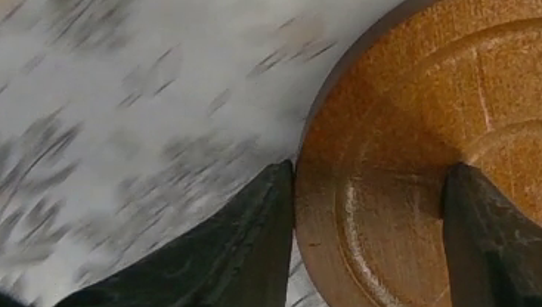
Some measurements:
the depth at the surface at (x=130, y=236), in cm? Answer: Around 17.1cm.
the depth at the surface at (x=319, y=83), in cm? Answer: Around 14.4cm.
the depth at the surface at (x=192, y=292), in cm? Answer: Around 7.8cm.
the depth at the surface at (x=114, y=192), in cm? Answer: Around 16.5cm.
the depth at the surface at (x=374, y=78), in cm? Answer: Around 13.2cm.
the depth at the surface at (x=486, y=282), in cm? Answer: Around 8.8cm.
